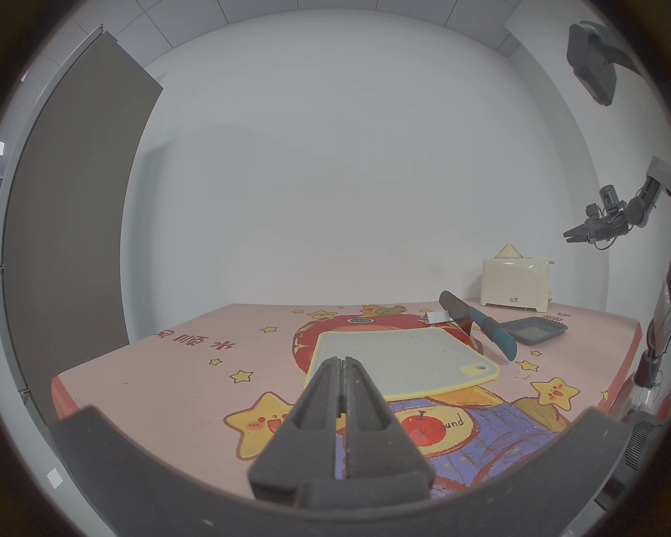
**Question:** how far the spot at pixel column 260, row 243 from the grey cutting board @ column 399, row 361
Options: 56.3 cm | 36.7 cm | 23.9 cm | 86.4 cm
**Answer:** 56.3 cm

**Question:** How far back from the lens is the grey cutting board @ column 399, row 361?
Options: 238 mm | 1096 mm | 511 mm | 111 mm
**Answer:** 238 mm

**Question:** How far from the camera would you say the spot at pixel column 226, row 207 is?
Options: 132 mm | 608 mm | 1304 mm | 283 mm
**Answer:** 608 mm

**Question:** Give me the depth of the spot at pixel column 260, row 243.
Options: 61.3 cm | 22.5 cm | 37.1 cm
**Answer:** 61.3 cm

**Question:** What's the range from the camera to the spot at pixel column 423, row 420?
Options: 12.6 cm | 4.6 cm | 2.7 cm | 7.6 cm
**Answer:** 12.6 cm

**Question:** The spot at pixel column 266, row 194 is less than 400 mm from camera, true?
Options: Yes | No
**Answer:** No

